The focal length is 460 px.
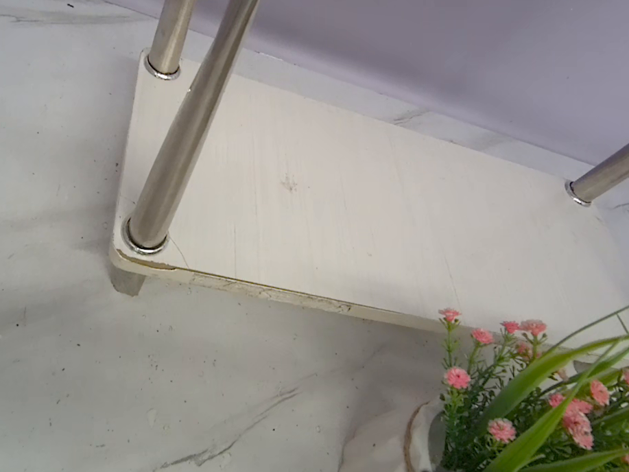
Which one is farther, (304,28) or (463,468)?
(304,28)

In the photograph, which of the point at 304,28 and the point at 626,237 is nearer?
the point at 304,28

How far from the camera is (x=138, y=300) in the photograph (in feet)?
1.06

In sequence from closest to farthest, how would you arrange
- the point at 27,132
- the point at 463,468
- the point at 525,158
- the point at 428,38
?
1. the point at 463,468
2. the point at 27,132
3. the point at 428,38
4. the point at 525,158

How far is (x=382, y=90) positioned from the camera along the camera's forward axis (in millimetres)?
687

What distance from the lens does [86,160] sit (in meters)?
0.36

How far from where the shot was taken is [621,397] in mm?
271

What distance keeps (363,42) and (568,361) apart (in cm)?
46.8

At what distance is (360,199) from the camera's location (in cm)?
40.4

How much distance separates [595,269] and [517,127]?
31.1 centimetres

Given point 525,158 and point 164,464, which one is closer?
point 164,464

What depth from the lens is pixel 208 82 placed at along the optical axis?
181 millimetres

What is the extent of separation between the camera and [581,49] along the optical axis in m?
0.68

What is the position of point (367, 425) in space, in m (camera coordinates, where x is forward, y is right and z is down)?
(0.348, 0.033, 0.126)

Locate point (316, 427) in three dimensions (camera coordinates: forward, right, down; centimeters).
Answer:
(34.9, -0.2, 13.1)

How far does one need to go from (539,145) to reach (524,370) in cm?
63.4

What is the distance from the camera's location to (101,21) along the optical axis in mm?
459

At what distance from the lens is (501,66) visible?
2.250 ft

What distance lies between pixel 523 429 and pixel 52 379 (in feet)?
0.85

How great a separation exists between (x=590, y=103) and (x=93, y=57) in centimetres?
67.0

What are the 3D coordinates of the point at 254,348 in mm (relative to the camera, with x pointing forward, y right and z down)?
(355, -48, 81)

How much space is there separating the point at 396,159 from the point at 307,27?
0.23 meters

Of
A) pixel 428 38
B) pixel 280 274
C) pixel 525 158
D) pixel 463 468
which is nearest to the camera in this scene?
pixel 463 468
